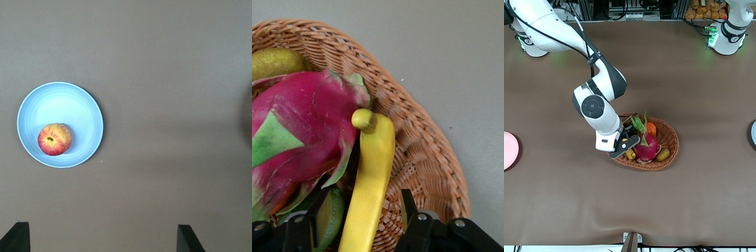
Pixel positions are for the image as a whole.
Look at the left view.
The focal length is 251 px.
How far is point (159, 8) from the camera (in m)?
0.55
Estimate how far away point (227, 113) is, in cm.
59.0
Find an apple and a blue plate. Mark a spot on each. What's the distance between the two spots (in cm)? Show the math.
Apple: at (55, 139), depth ≈ 54.0 cm
Blue plate: at (72, 113), depth ≈ 58.7 cm
Gap across the image ≈ 6.7 cm
Depth gap = 58.7 − 54.0 = 4.7 cm
Distance = √(gap across the image² + depth gap²) = √(6.7² + 4.7²) = 8.2 cm
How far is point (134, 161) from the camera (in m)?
0.61
